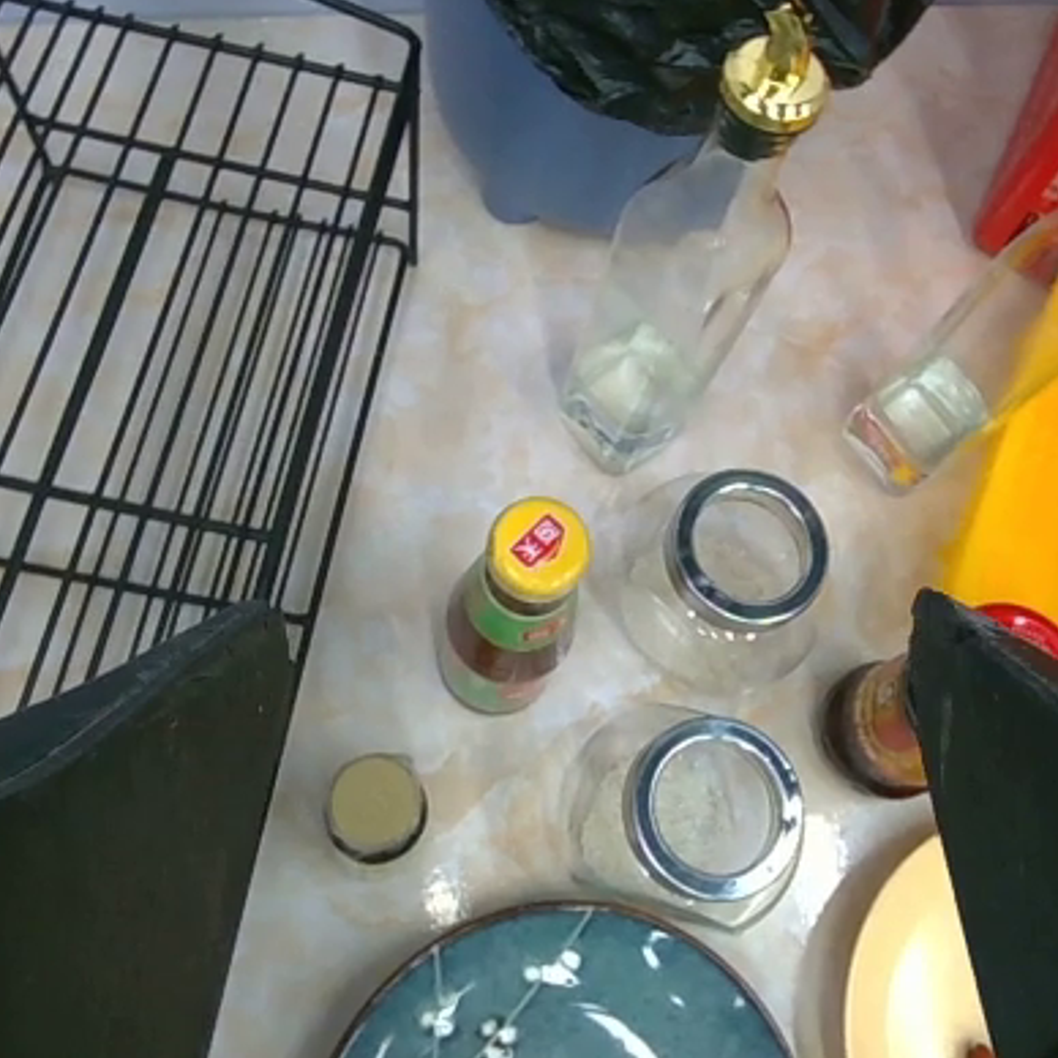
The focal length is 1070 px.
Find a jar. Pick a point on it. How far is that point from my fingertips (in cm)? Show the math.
Where the fingertips would meet: at (593, 624), depth ≈ 14.9 cm
Jar: at (715, 803), depth ≈ 41.0 cm
Ahead = object depth - fingertip depth = 41.0 - 14.9 = 26.1 cm
Right of the fingertips ≈ 4.9 cm
Down from the fingertips ≈ 10.2 cm
Straight-line distance = √(ahead² + right² + down²) = √(26.1² + 4.9² + 10.2²) = 28.4 cm
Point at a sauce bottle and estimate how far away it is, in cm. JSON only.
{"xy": [514, 609], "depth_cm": 36.2}
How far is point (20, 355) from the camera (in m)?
0.526
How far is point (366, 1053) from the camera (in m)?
0.427
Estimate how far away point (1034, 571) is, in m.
0.581
